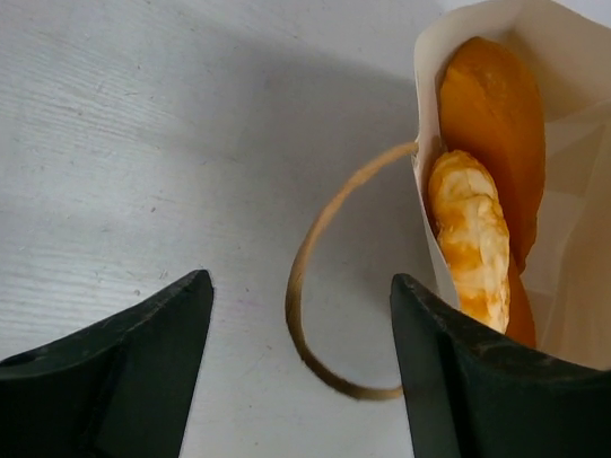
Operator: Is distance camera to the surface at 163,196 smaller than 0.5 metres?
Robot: Yes.
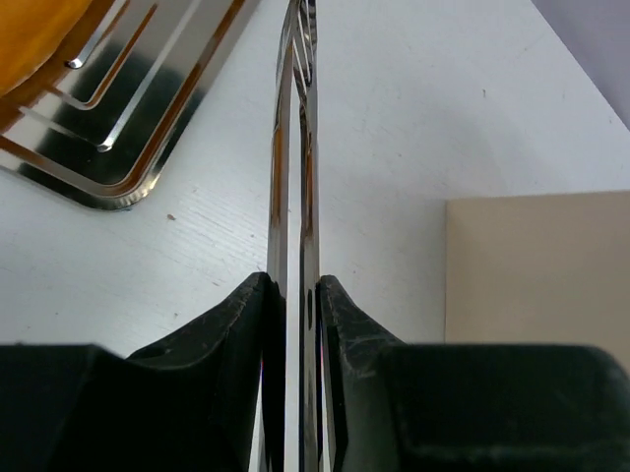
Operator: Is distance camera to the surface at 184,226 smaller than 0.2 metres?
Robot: No.
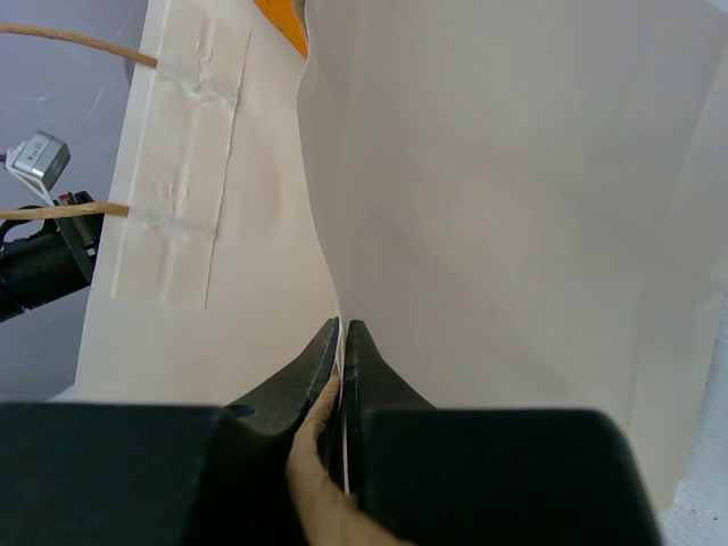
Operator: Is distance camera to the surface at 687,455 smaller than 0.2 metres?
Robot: No.
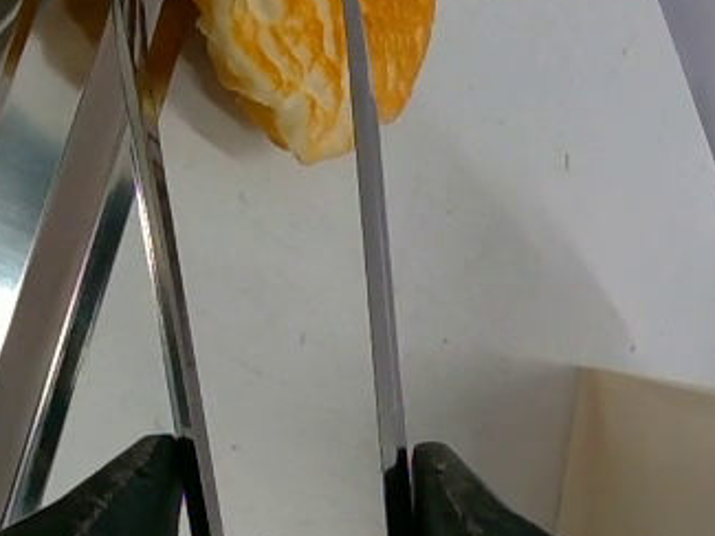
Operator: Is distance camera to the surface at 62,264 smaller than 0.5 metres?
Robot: Yes.
